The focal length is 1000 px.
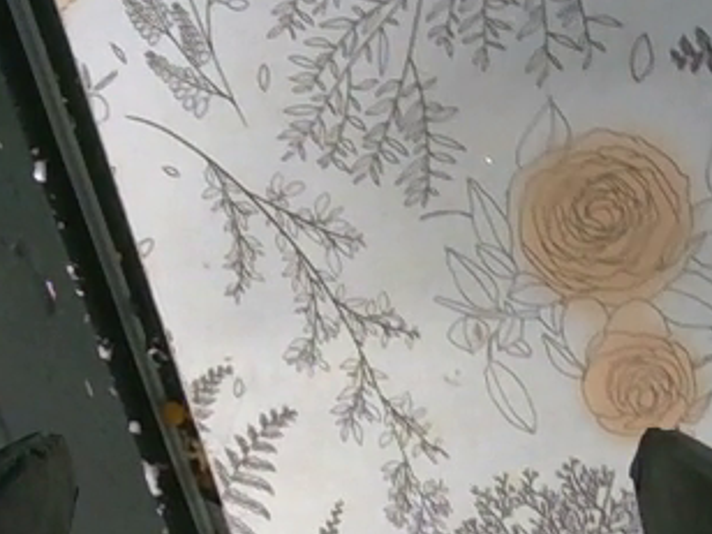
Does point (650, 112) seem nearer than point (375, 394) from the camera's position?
Yes

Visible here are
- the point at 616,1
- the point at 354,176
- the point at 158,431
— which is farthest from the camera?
the point at 158,431

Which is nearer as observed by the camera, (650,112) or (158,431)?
(650,112)

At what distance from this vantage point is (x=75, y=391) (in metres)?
0.27

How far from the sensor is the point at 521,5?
0.22 meters

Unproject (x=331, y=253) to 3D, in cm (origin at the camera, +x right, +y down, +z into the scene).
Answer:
(-0.6, -0.3, 24.3)

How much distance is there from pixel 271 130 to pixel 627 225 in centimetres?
8.5

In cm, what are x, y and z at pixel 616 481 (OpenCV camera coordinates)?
(6.4, 5.3, 24.3)

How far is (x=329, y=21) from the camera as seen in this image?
22.9cm

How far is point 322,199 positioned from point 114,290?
0.06 metres

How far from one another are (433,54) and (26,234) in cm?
11.6

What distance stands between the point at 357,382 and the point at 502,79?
83 millimetres

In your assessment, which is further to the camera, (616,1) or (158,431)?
(158,431)

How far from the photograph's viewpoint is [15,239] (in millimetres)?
262

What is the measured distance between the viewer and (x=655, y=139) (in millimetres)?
219

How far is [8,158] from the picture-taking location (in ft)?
0.84

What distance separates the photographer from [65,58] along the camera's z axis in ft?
0.81

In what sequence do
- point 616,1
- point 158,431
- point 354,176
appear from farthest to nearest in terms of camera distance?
point 158,431, point 354,176, point 616,1

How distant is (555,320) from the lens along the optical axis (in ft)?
0.77

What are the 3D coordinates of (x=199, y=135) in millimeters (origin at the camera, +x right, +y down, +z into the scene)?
(-37, -31, 243)

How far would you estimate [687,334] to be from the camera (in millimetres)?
229

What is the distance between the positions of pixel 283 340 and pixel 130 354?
0.04 m

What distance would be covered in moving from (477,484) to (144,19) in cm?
14.0
